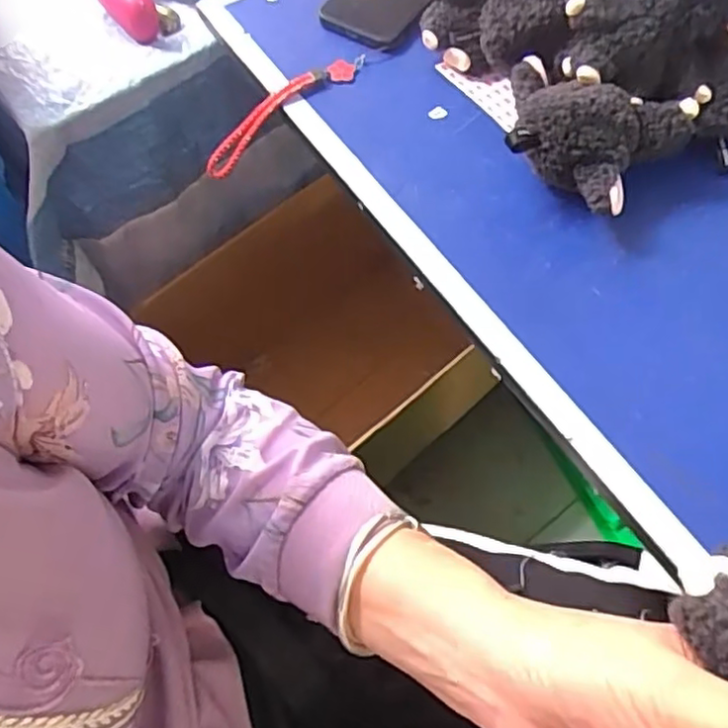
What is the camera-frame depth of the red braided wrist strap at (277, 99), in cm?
55.4
